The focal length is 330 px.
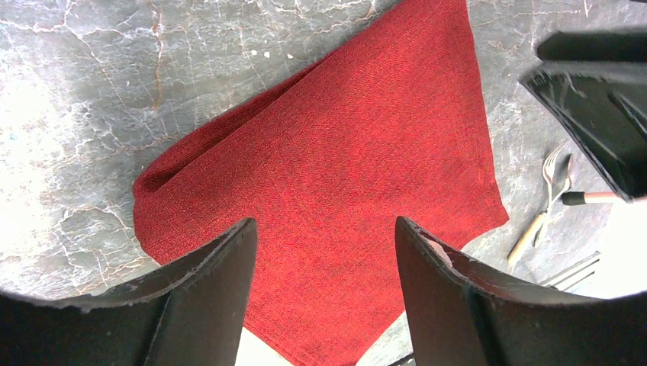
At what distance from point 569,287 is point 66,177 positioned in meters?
0.78

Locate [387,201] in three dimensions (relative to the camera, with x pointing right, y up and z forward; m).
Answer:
(0.046, -0.014, 0.255)

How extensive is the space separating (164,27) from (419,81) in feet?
0.53

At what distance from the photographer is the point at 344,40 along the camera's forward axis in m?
0.20

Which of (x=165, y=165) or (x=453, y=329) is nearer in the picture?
(x=453, y=329)

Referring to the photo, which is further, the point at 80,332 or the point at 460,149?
the point at 460,149

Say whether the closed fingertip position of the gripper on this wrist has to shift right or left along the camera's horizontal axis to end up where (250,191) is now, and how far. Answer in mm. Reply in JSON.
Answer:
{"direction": "left", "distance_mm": 43}

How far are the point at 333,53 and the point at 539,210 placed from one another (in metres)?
0.38

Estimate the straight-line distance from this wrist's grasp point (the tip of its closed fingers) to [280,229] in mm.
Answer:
67

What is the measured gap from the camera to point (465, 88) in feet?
0.86

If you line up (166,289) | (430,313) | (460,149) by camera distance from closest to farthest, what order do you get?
(166,289), (430,313), (460,149)

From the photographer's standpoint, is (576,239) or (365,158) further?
(576,239)

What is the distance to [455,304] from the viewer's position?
7.8cm

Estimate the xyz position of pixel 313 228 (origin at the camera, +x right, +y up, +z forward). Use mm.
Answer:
(-11, -30, 223)

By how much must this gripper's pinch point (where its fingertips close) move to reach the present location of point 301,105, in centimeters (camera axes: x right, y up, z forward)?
(-1.3, 6.3, 3.9)

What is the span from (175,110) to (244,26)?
0.178ft

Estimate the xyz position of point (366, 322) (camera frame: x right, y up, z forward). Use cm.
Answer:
(3.4, -12.3, 29.3)

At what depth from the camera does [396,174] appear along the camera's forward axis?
25.1 cm

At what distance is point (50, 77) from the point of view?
13.0cm

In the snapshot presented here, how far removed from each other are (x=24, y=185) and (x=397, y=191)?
218 mm

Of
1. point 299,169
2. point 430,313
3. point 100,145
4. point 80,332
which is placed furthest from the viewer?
point 299,169

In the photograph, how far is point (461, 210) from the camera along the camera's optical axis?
0.32m

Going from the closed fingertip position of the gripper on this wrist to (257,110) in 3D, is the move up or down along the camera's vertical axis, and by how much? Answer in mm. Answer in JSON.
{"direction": "up", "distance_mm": 59}

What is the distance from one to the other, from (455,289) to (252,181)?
0.439ft

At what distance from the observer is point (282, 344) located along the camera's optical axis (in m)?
0.24

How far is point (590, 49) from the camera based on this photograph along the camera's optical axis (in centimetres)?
16.4

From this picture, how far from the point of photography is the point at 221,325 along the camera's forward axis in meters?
0.10
